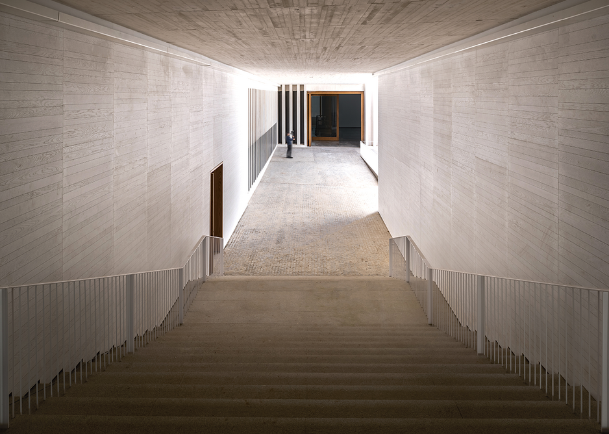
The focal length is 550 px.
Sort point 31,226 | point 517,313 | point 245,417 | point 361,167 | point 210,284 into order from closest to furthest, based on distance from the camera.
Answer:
point 245,417 → point 31,226 → point 517,313 → point 210,284 → point 361,167

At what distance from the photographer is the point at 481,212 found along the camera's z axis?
20.0 feet

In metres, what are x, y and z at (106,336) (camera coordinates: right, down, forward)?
(-1.81, 1.09, 5.00)

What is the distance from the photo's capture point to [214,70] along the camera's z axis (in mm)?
10164

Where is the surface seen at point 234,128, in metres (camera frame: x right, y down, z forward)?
(-1.66, -2.09, 12.88)

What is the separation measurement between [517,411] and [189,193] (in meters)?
6.16

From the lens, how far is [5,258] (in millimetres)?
3408

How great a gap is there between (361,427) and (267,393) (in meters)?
0.77

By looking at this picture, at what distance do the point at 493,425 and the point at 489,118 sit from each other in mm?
3823

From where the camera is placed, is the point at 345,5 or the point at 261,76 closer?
the point at 345,5

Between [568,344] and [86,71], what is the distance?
437 cm

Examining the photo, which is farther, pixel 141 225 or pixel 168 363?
pixel 141 225

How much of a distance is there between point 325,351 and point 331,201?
1150cm

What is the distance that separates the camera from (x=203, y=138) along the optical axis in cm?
927

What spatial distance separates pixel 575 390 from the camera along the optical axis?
384 cm

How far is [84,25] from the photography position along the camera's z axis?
4.18 meters

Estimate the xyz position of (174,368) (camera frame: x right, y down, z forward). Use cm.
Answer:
(-97, 112, 405)

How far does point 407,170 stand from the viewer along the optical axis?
10688 millimetres

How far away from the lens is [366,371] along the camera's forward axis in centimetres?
400

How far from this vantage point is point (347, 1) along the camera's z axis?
13.0ft

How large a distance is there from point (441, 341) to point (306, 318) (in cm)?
190

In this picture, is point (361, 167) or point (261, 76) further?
point (361, 167)

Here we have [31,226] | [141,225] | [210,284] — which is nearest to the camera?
[31,226]
